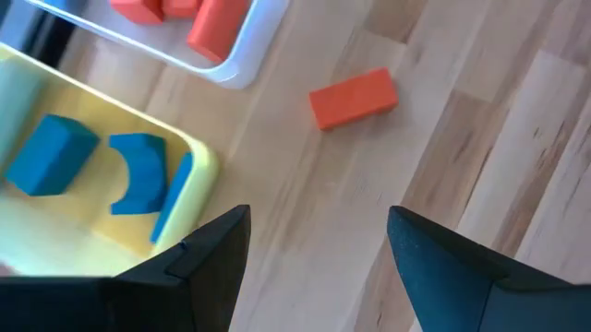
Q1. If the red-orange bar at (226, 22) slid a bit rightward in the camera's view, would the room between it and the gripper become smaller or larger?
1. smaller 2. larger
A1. 1.

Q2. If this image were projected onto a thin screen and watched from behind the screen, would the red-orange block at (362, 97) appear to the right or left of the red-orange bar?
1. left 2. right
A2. 1.

